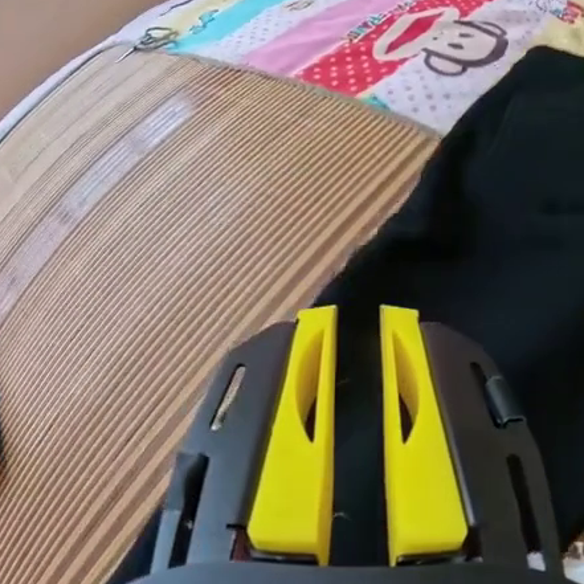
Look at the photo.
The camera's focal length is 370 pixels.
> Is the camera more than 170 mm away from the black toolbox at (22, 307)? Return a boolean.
I don't see a black toolbox.
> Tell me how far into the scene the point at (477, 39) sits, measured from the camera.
It's 366 mm away.
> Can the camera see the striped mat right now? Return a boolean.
true
